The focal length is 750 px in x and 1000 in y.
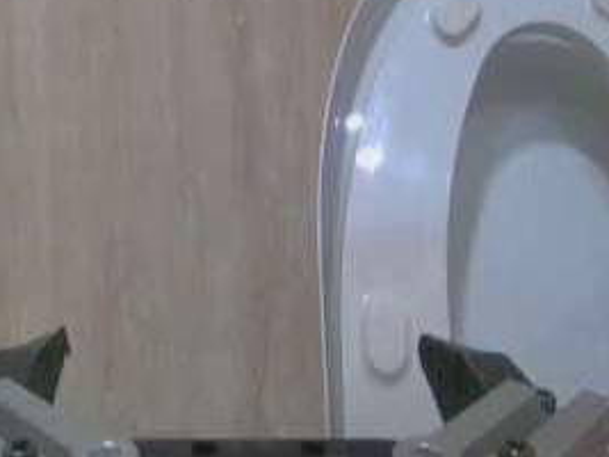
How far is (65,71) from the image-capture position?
856 mm

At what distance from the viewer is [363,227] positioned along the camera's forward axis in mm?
559

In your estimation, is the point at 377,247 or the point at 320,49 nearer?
the point at 377,247

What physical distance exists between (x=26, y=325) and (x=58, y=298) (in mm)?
43

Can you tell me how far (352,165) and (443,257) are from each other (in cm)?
8.5

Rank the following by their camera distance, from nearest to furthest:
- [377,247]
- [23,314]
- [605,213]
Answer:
[377,247]
[605,213]
[23,314]

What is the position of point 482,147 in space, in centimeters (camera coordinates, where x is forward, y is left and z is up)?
(65.6, -14.8, 5.3)

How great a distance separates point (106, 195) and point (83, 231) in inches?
1.62

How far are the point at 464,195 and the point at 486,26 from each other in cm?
10.9

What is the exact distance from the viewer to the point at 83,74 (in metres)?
0.86

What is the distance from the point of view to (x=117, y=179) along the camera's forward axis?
85.4 centimetres

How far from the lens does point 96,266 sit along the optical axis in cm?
84.2

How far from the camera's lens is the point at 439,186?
58.1 centimetres

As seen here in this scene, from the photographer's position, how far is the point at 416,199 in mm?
573

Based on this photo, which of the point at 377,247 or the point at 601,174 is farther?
the point at 601,174

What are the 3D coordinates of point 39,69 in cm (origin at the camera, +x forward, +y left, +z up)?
(85.3, 32.2, 14.2)

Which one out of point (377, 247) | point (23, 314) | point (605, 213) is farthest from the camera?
point (23, 314)

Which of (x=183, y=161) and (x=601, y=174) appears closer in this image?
(x=601, y=174)

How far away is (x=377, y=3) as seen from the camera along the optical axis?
25.43 inches

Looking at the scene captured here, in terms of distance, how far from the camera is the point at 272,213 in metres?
0.87

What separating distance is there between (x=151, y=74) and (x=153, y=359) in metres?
0.25

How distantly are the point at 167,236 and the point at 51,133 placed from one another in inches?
6.58

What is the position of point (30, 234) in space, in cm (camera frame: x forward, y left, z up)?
(83.6, 32.2, -0.6)
